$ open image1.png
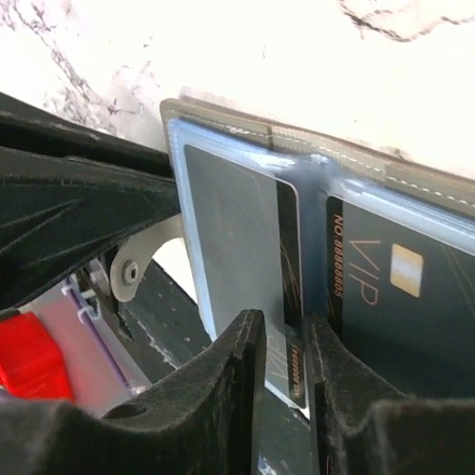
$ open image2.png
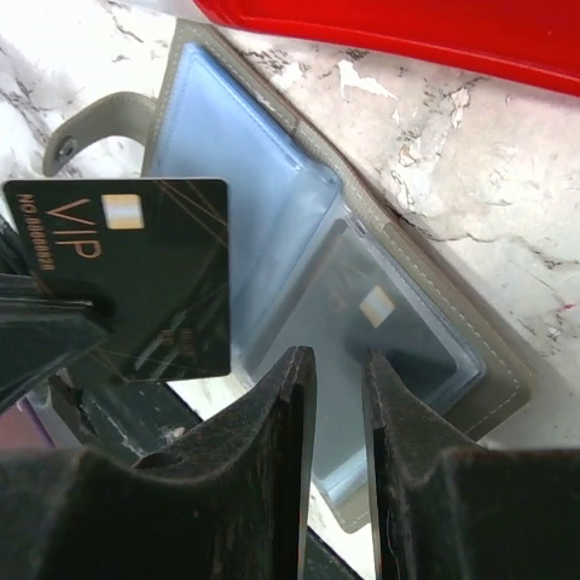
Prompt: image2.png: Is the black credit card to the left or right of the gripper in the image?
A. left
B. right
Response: A

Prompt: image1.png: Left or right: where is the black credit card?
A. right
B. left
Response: A

